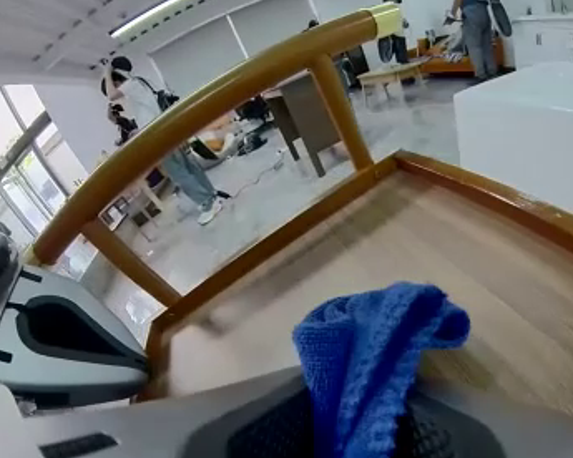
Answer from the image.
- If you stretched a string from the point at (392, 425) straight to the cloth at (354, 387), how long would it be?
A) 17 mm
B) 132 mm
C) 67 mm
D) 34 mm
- A
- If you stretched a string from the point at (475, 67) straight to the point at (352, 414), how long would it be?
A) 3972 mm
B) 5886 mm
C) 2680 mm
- A
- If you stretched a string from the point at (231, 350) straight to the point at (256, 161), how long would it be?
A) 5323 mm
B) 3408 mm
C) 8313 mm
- B
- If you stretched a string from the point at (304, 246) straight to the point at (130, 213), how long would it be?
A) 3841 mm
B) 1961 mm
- A
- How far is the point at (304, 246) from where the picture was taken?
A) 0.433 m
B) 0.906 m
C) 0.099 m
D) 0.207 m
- D
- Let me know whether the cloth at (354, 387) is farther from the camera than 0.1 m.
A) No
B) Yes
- A
